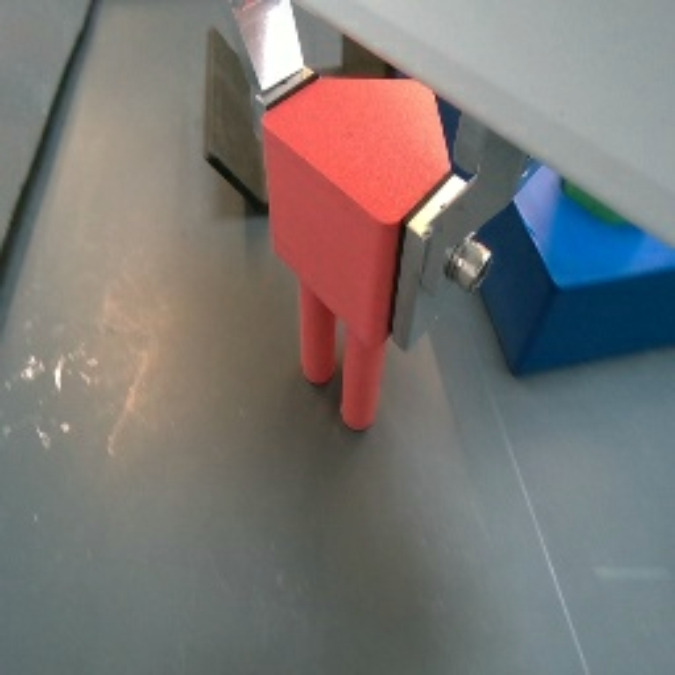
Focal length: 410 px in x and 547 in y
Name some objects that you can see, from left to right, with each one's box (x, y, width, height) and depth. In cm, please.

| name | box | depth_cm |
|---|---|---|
| dark metal plate | [206, 29, 63, 179] | 24.4 |
| blue plastic block | [477, 169, 198, 205] | 16.3 |
| green plastic object | [562, 179, 63, 45] | 18.2 |

